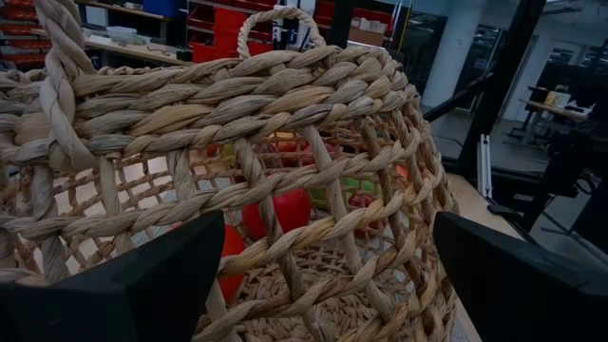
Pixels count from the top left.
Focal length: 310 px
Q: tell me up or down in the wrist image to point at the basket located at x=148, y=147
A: up
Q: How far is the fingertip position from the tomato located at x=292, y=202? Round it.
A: 10 inches
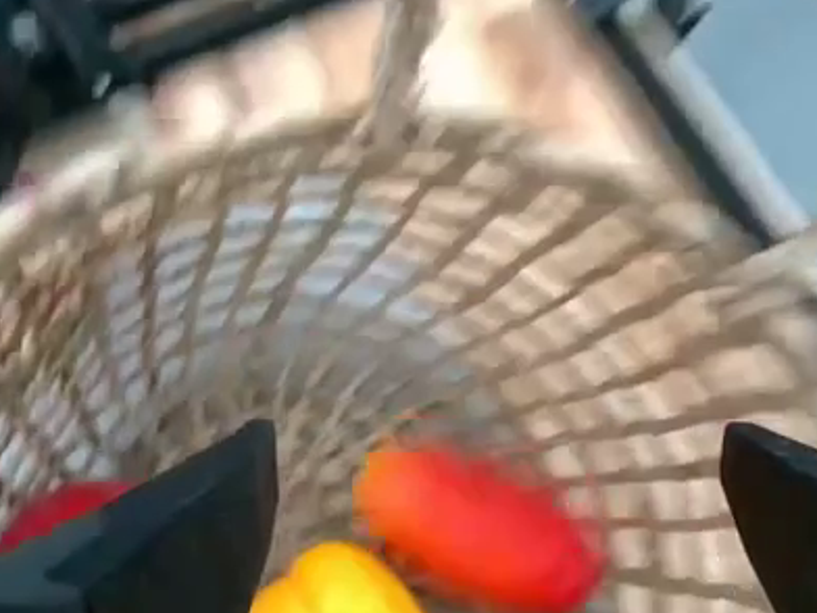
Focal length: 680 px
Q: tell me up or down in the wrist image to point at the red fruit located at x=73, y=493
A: down
